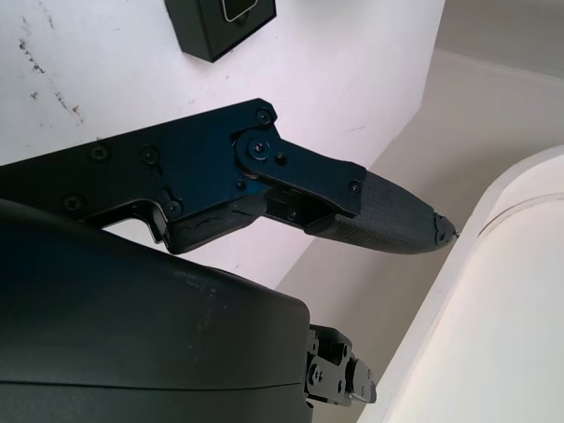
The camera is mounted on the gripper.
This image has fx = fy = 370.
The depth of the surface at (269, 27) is 0.39 metres.
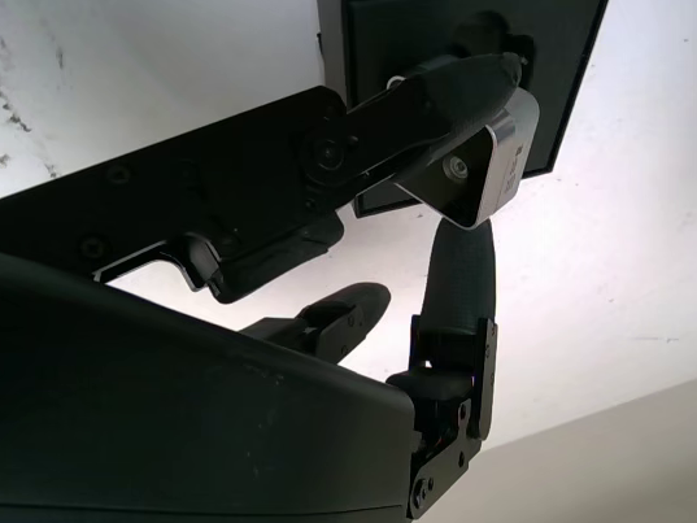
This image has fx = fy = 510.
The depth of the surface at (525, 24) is 0.15 metres.
